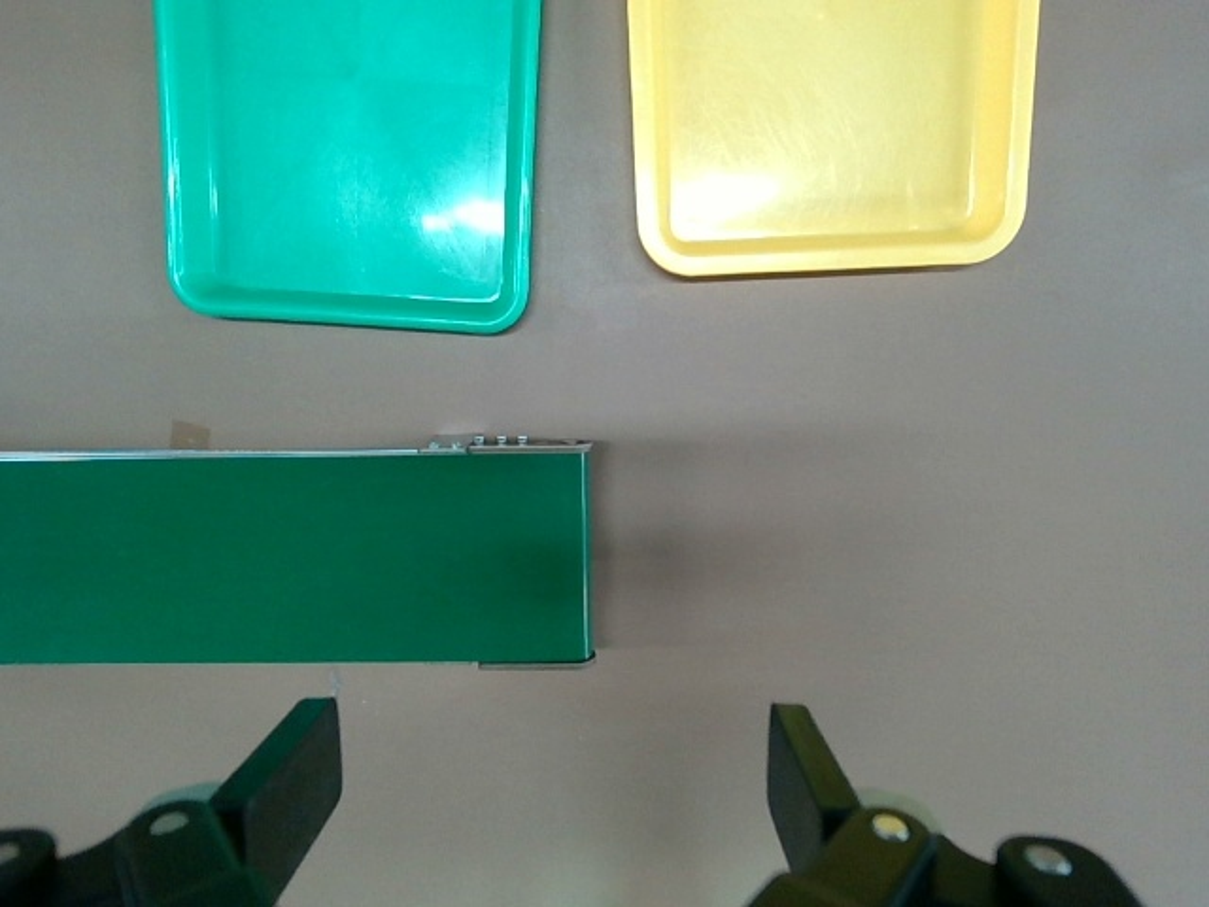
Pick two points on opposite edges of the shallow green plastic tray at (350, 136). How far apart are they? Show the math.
Physical size ≈ 25.3 cm
Edge pixels: (165, 166), (531, 166)
Apparent size = 531 - 165 = 366 px
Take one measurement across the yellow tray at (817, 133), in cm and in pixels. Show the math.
Physical size ≈ 26.5 cm
Edge pixels: (635, 137), (1028, 137)
Apparent size = 1028 - 635 = 393 px
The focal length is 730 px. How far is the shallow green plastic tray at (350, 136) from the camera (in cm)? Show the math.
Depth = focal length · physical size / apparent size = 730 · 25.3 / 366 = 50.5 cm
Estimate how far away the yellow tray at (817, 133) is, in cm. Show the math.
Depth = focal length · physical size / apparent size = 730 · 26.5 / 393 = 49.2 cm
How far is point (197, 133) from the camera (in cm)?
50.8
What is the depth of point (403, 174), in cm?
51.9
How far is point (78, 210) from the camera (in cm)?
52.5
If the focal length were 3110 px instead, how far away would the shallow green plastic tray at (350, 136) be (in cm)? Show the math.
Depth = focal length · physical size / apparent size = 3110 · 25.3 / 366 = 215.0 cm
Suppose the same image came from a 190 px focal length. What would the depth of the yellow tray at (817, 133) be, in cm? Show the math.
Depth = focal length · physical size / apparent size = 190 · 26.5 / 393 = 12.8 cm
